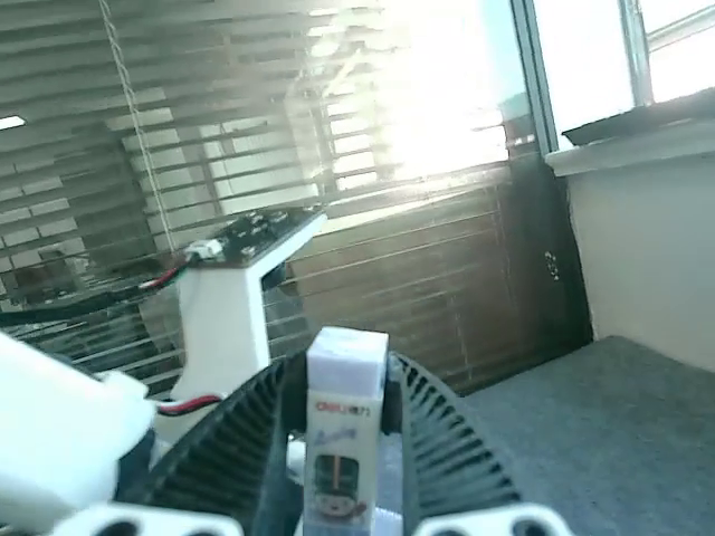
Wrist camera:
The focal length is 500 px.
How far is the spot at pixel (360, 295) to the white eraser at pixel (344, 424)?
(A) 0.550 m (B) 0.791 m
A
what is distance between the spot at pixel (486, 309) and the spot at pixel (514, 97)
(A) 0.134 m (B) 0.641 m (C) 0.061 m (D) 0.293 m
D
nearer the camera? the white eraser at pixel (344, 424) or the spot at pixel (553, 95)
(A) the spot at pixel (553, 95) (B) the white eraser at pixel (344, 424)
B
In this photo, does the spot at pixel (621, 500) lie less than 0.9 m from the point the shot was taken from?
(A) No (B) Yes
B
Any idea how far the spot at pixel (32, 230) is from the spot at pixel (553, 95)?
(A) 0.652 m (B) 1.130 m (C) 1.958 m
A
